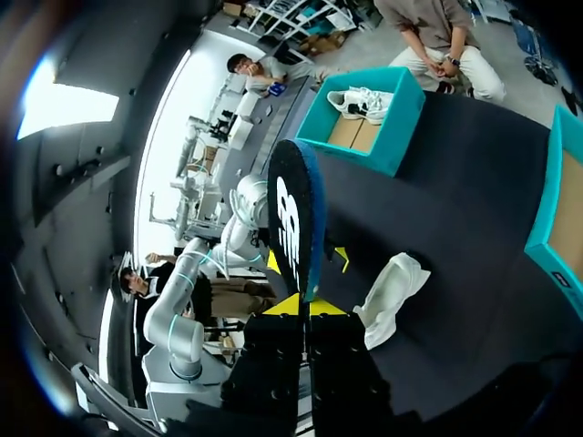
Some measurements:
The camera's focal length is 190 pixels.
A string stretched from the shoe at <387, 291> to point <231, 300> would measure 152.7 cm.
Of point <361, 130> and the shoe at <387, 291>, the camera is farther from point <361, 130>.
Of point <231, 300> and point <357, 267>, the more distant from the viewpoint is point <231, 300>.
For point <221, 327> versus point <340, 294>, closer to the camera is point <340, 294>.
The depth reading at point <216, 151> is 385.9 cm.
